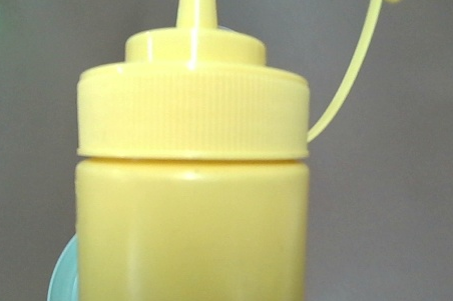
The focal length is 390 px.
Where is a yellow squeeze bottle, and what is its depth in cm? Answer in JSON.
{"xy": [192, 178], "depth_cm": 7.9}
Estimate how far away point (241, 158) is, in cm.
8.2
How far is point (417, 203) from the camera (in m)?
0.432
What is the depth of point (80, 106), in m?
0.090
